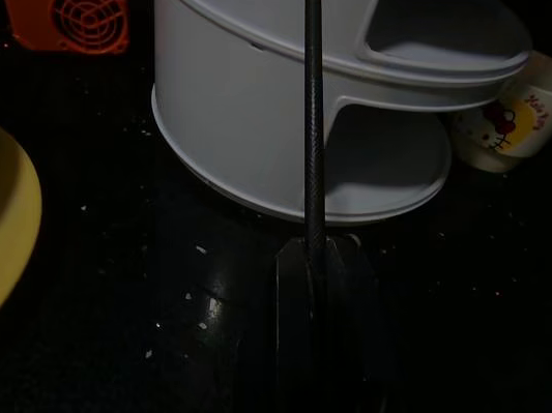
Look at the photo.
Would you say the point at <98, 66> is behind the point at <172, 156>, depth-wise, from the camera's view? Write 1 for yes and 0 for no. 1
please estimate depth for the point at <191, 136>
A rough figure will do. About 0.26 m.
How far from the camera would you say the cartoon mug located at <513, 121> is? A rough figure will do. About 0.31 m.
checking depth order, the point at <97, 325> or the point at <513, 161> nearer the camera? The point at <97, 325>.
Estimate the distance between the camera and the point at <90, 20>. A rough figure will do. About 0.32 m.
